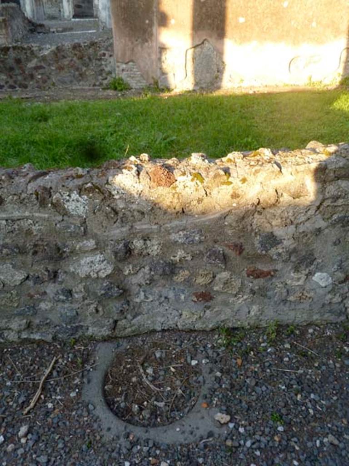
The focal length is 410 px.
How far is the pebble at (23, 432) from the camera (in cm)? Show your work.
Edge pixels: (26, 424), (21, 438)
Physical size ≈ 7.1 cm
Apparent size = √((26 − 21)² + (438 − 424)²) = 15 px
Distance = focal length × physical size ÷ apparent size = 410 × 7.1 ÷ 15 = 194.1 cm
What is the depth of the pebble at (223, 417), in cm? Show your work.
Edge pixels: (214, 418), (230, 418)
Physical size ≈ 8.0 cm
Apparent size = 230 − 214 = 16 px
Distance = focal length × physical size ÷ apparent size = 410 × 8.0 ÷ 16 = 205.0 cm
